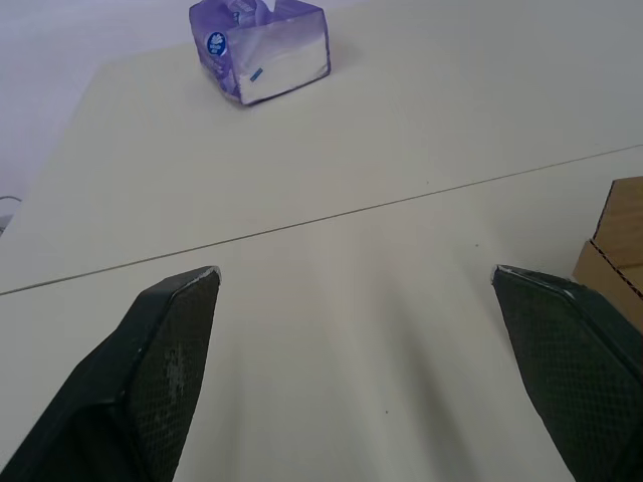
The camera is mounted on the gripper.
the point at (458, 238) camera range = 21.7 cm
sensor-to-point at (65, 387) distance = 5.8 cm
the point at (576, 352) vs the point at (405, 333) nearer = the point at (576, 352)
the point at (376, 403) range from camera = 16.1 cm
